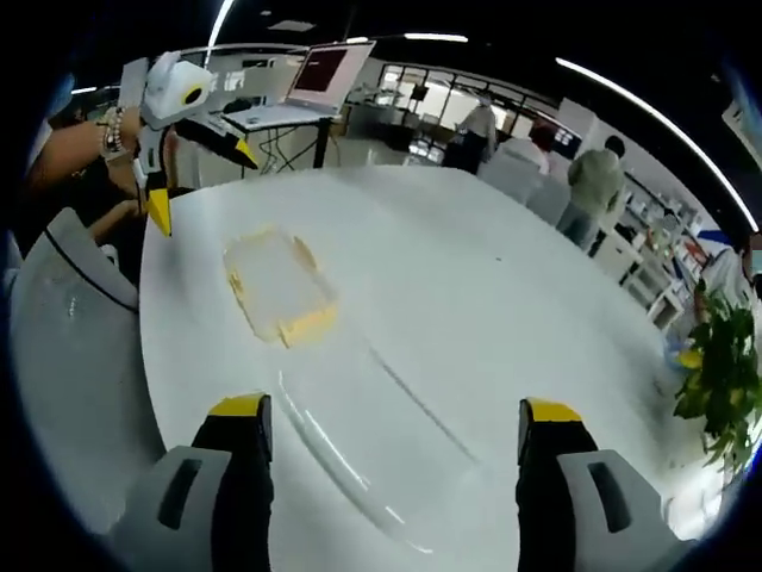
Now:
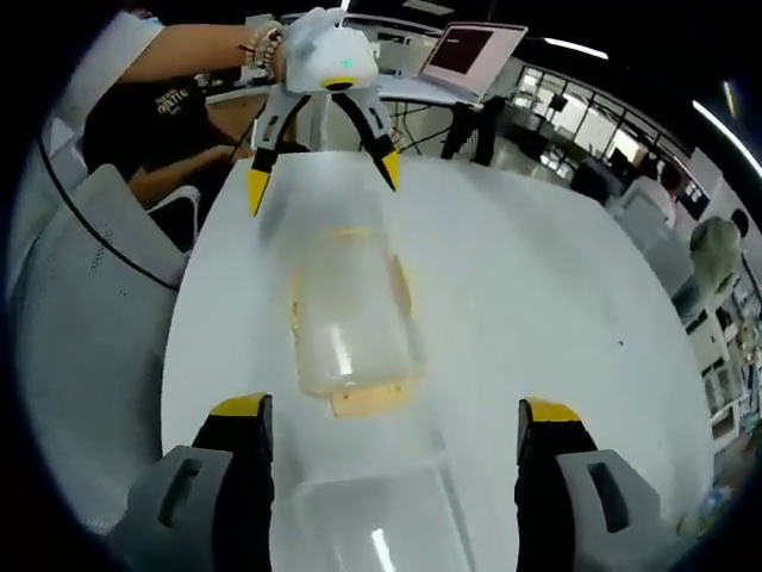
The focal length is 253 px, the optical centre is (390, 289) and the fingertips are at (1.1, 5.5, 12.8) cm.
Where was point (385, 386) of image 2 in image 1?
[315, 313]
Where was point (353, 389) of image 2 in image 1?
[294, 321]
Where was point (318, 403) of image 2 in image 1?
[273, 344]
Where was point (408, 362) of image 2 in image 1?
[326, 298]
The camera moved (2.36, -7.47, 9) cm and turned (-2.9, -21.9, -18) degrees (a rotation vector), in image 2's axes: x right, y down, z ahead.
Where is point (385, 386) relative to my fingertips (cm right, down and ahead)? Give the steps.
Same point in image 1: (315, 313)
Lens distortion: small
Without the rotation = (315, 313) rotated by (2.9, 21.9, 18) degrees = (411, 291)
Parallax in y = 291 - 386 = -95 px
Pixels from centre = 291 - 289 = 2 px
Depth = (focal length * move down - pixels from centre * move ahead) / parallax = (253 * (-7.47) - 2 * 9) / (-95) = (-1889.91 - 18) / (-95) = -1907.91 / (-95) = 20.1 cm
Right of the camera: about -0.4 cm
Down from the camera: about 8.1 cm
Offset = (right, down, depth) - fingertips = (-0.4, 8.1, 20.1) - (1.1, 5.5, 12.8) = (-1.5, 2.6, 7.3) cm
Between the fingers? no
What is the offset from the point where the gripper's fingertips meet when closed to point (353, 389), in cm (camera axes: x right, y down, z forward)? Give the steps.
Same point in image 1: (294, 321)
Lens distortion: small
Without the rotation = (294, 321) rotated by (2.9, 21.9, 18) degrees = (391, 292)
Parallax in y = 292 - 389 = -97 px
Pixels from centre = 292 - 289 = 3 px
Depth = (focal length * move down - pixels from centre * move ahead) / parallax = (253 * (-7.47) - 3 * 9) / (-97) = (-1889.91 - 27) / (-97) = -1916.91 / (-97) = 19.8 cm
Right of the camera: about -3.1 cm
Down from the camera: about 8.3 cm
Offset = (right, down, depth) - fingertips = (-3.1, 8.3, 19.8) - (1.1, 5.5, 12.8) = (-4.2, 2.8, 7.0) cm
Between the fingers? no
